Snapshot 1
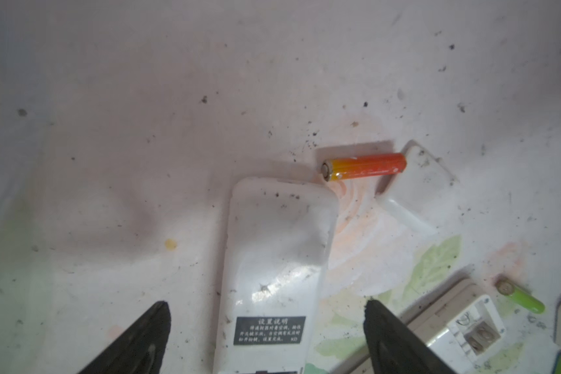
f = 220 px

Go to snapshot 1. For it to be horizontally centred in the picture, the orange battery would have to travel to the left.
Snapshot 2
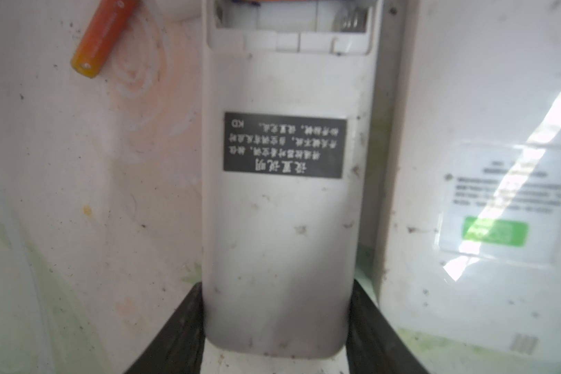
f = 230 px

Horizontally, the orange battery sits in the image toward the left.
